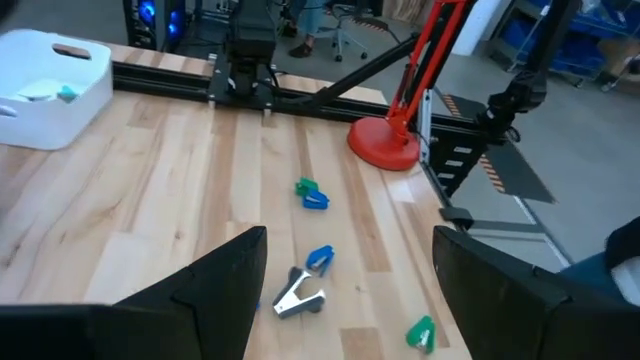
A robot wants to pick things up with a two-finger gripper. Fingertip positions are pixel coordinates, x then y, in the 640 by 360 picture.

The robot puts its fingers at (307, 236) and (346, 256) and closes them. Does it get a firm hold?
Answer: No

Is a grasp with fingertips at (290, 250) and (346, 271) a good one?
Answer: Yes

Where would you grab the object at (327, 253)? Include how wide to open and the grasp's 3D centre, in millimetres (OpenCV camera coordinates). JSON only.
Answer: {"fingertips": [[303, 251], [335, 269]], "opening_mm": 48, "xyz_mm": [-3, 100, 418]}

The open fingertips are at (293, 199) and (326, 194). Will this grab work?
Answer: Yes

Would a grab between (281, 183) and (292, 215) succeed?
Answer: No

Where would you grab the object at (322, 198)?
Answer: [[285, 200], [333, 194]]

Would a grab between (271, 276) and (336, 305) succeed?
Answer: Yes

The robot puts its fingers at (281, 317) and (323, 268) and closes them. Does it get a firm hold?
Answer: No

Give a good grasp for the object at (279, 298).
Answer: [[272, 285], [330, 307]]

